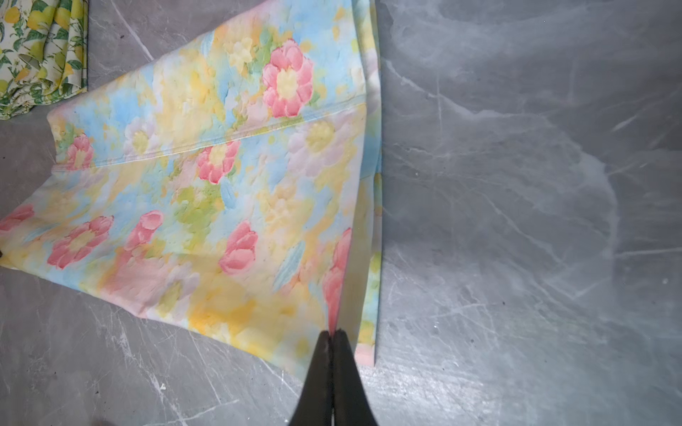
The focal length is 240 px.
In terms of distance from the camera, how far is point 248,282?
155mm

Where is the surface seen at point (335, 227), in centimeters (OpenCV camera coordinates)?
(0.1, 1.2, 14.0)

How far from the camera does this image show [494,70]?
14.8 cm

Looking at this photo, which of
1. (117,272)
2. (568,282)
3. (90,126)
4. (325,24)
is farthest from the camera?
(90,126)

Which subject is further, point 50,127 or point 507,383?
point 50,127

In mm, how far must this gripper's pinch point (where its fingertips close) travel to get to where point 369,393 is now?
102

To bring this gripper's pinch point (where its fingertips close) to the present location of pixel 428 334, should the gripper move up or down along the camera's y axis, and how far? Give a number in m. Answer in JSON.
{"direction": "down", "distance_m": 0.026}

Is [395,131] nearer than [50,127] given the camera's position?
Yes

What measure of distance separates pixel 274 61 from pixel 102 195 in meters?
0.236

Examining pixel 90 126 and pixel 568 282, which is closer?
pixel 568 282

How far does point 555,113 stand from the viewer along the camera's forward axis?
0.447ft

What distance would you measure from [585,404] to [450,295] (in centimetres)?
7.8

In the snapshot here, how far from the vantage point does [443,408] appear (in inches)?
5.85

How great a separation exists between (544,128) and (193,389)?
0.329 m

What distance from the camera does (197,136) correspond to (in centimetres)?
21.7

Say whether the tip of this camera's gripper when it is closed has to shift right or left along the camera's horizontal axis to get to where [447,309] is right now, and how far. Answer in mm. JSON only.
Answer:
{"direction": "right", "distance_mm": 73}

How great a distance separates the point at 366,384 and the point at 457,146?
0.532 feet

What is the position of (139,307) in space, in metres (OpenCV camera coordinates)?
(-0.145, 0.071, 0.180)

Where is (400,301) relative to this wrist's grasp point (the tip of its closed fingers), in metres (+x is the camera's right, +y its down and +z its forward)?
(0.046, 0.009, 0.065)

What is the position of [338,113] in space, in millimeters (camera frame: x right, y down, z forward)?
(4, -62, 171)

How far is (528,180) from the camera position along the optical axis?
13.9 cm

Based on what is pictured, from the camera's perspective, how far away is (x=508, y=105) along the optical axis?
14.4 cm

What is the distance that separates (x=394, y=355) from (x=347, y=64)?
0.617ft

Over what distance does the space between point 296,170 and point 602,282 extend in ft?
0.606

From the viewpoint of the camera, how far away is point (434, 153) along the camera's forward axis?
157 mm

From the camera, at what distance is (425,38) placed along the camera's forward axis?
6.39 inches

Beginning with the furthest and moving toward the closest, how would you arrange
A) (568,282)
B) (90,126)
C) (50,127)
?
(50,127) > (90,126) > (568,282)
